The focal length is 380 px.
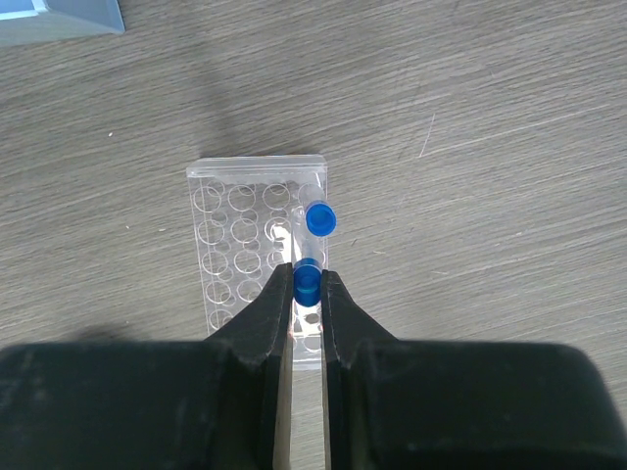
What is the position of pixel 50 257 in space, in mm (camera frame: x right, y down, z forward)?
(-172, 15, 247)

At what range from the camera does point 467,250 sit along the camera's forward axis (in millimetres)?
265

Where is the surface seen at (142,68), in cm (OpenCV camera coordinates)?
(-9.8, -9.4, 21.5)

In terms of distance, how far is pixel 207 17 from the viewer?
0.21 m

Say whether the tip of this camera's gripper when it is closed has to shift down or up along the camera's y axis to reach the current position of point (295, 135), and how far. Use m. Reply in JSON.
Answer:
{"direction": "up", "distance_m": 0.078}

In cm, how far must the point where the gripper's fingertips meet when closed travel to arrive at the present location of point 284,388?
6.4

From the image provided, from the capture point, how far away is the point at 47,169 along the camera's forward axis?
0.23 m

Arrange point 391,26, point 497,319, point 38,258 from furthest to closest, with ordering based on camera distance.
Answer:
1. point 497,319
2. point 38,258
3. point 391,26

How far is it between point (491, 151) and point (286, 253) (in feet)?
0.48

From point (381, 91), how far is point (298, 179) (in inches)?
2.85

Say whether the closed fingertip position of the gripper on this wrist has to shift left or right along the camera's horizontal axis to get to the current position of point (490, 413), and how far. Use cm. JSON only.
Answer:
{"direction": "right", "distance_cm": 1.7}

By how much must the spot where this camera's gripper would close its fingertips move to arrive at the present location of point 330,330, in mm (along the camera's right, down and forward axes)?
(6, 4, -62)

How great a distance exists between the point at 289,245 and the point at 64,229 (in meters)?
0.14

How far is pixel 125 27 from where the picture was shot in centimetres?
20.8

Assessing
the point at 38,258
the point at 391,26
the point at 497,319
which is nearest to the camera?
the point at 391,26

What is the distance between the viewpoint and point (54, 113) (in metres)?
0.22

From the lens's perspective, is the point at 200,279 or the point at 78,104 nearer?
the point at 78,104

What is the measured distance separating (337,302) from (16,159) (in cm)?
22.9

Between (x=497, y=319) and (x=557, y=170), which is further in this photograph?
(x=497, y=319)

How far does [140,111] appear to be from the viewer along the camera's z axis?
0.22 metres

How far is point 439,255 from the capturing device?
265 millimetres

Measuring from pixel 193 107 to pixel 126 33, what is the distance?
5.1 centimetres

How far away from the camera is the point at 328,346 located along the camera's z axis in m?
0.08

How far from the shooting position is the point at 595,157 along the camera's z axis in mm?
249

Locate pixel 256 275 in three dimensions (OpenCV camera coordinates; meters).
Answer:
(-0.039, 0.027, 0.254)

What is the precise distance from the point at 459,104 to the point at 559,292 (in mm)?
161

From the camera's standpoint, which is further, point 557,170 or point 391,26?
point 557,170
